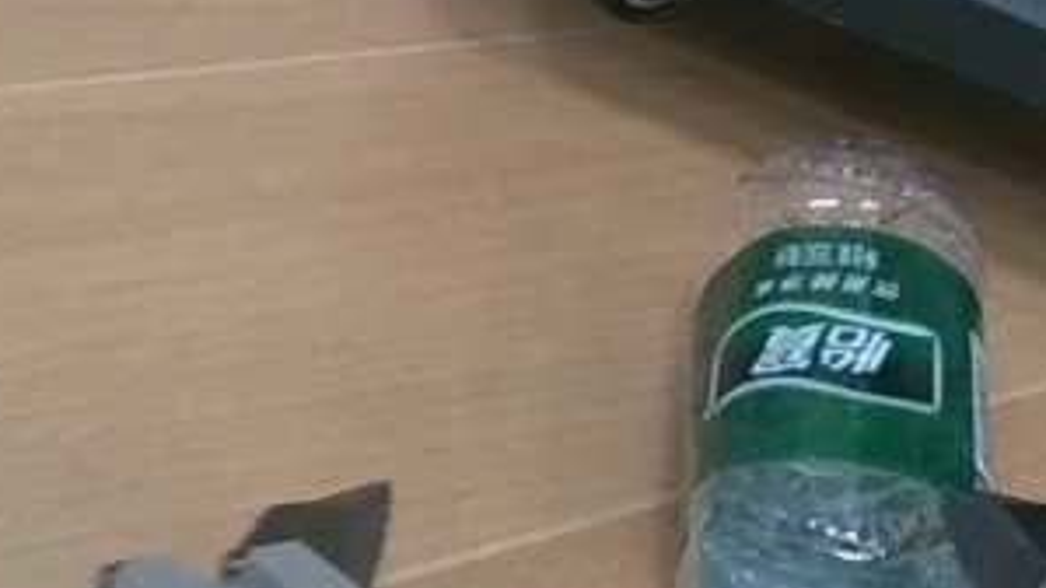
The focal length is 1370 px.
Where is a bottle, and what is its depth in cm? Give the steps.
Pixel: (841, 425)
Edge pixels: (693, 383), (983, 396)
Size in pixels = √((983 - 693)² + (396 - 383)²) = 290 px
Real size ≈ 5.3 cm
Distance = focal length · real size / size in pixels = 1370 · 5.3 / 290 = 25.0 cm
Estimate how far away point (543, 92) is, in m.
0.361
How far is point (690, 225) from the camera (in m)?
0.343
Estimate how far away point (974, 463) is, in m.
0.242
